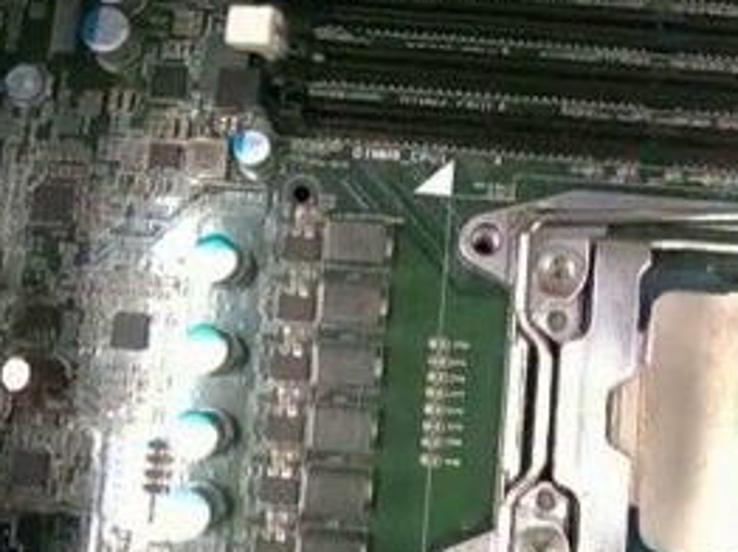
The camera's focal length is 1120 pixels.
how far is pixel [108, 488] from pixel [584, 130] in real life
Tell me briefly.
I get 3.9 inches.

What depth does the camera see pixel [685, 283] at? Tell me briefly.
7.2 inches or so.

Give the depth of pixel [604, 390] relative to the camera. Tell me briefly.
It's roughly 7.1 inches from the lens.

